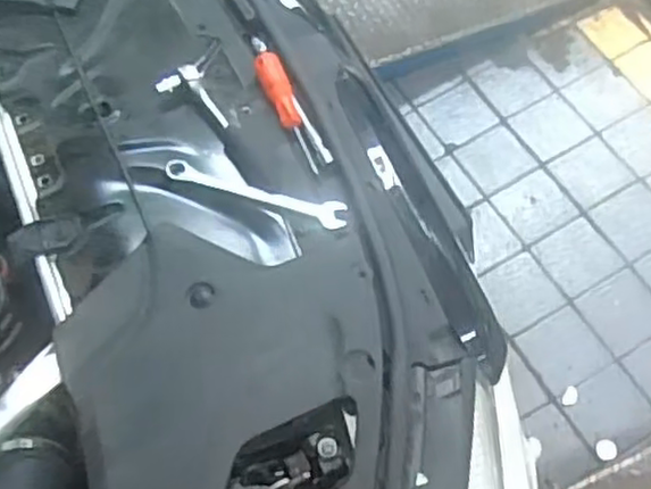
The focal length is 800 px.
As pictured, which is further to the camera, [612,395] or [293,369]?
[612,395]

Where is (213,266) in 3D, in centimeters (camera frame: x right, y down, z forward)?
(-11.3, 2.2, 80.1)

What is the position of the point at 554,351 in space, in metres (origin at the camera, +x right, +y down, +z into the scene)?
(0.477, 0.223, 1.663)

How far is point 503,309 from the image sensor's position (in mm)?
1723

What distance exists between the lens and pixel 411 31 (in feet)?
6.494

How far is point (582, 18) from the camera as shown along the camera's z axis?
2.035 metres

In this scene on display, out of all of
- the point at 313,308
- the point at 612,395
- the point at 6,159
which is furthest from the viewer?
the point at 612,395

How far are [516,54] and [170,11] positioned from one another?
1226mm

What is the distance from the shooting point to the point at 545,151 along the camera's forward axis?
1899mm

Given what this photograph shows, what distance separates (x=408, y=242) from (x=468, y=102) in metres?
1.214

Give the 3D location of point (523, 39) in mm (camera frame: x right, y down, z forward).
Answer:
(496, -515, 2015)

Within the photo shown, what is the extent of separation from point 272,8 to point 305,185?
27.1 cm

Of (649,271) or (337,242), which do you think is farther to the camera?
(649,271)

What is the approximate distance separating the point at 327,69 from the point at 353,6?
3.583 ft

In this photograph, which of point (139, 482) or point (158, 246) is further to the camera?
point (158, 246)

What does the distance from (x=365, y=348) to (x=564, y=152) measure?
50.19 inches

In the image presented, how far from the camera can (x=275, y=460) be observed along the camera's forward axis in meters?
0.743

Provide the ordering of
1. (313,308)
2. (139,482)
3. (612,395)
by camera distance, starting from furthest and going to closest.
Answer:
(612,395), (313,308), (139,482)

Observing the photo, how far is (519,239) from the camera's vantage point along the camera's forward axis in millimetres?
1792

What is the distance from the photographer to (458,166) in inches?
74.85

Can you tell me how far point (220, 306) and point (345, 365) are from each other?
13.6 cm

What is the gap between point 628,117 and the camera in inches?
75.44

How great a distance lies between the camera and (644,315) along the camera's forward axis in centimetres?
169.2
